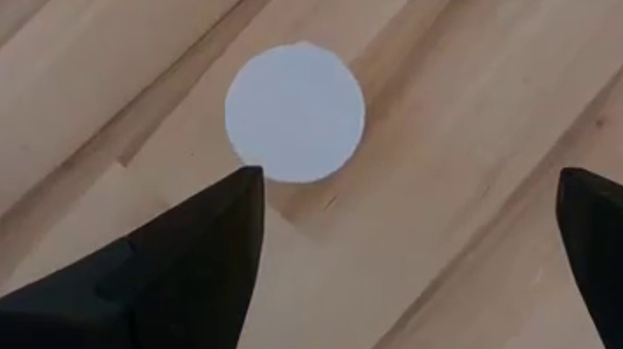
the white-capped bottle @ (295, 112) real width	0.046 metres
